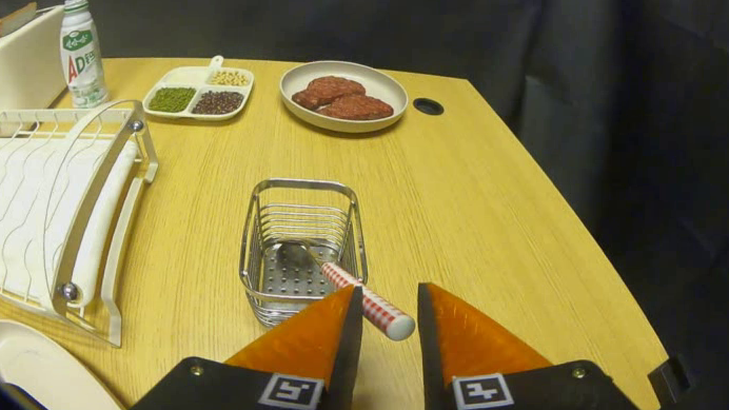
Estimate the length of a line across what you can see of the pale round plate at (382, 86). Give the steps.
Physical span ≈ 19.6 cm
Edges: (279, 87), (406, 105)
Apparent span = √((406 - 279)² + (105 - 87)²) = 128 px
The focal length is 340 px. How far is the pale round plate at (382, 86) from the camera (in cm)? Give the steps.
Depth = focal length · physical span / apparent span = 340 · 19.6 / 128 = 52.1 cm
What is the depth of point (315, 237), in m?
0.276
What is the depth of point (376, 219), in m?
0.336
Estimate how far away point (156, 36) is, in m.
0.603
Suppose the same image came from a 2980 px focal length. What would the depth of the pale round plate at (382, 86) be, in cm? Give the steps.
Depth = focal length · physical span / apparent span = 2980 · 19.6 / 128 = 456.3 cm
